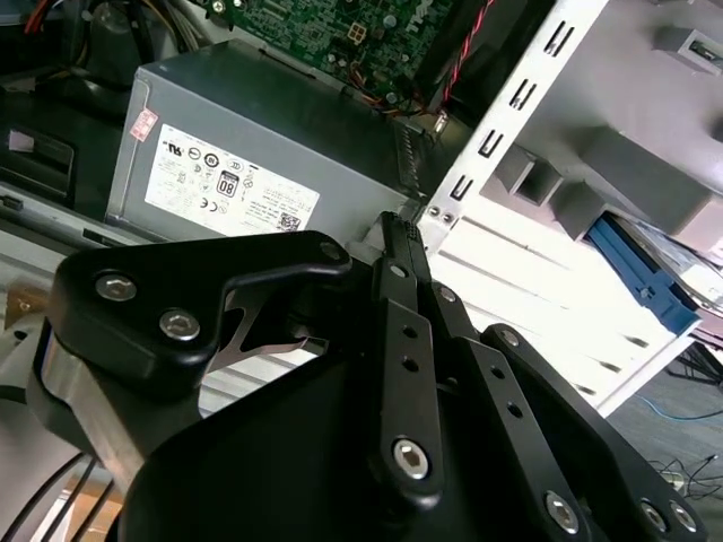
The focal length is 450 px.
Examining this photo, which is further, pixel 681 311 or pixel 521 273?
pixel 521 273

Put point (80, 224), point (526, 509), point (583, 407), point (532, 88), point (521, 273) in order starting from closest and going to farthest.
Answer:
point (526, 509) → point (583, 407) → point (532, 88) → point (80, 224) → point (521, 273)

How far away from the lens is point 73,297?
7.0 cm

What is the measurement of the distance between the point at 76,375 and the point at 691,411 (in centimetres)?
209.6

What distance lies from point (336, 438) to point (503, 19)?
17.1cm

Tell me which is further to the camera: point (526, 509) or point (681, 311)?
point (681, 311)

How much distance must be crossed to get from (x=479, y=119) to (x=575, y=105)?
19.6 centimetres

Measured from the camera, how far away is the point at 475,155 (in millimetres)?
187

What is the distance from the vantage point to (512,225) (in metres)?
0.39

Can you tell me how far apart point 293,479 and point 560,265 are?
15.91 inches

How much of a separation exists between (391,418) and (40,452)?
0.48 m

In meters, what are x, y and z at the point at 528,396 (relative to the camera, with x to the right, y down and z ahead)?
(0.039, 0.030, 0.105)

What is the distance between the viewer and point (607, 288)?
42.5 cm

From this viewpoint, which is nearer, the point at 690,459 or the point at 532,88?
the point at 532,88

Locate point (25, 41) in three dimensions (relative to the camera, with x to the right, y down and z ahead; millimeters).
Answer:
(-210, -143, 278)

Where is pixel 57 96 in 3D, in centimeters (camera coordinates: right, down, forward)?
(-22.5, -12.8, 32.8)

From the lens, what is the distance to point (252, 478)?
0.06 meters

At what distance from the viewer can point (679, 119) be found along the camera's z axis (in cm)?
33.3

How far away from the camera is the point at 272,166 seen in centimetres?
20.8

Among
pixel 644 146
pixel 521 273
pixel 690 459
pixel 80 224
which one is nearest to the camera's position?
pixel 80 224

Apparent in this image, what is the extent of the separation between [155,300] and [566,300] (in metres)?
0.43

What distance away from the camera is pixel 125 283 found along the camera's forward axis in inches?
3.01

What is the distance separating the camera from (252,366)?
1.595 feet
